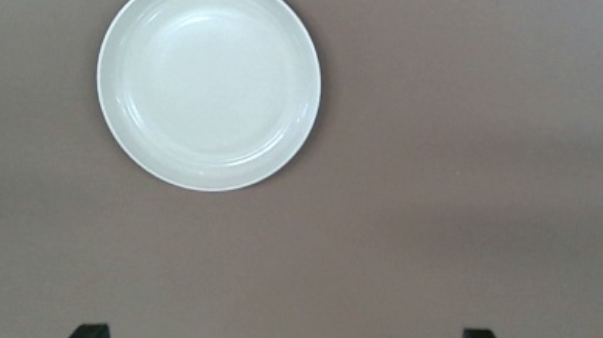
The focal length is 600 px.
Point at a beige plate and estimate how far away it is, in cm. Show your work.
Position in the image: (208, 81)
Endpoints: (96, 81), (321, 81)
Span in the image = 321 - 96 = 225 px
Actual span ≈ 20.1 cm
Distance from the camera = focal length × actual span / span in the image = 600 × 20.1 / 225 = 53.6 cm
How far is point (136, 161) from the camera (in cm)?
54.9
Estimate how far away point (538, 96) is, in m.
0.57
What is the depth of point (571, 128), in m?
0.57
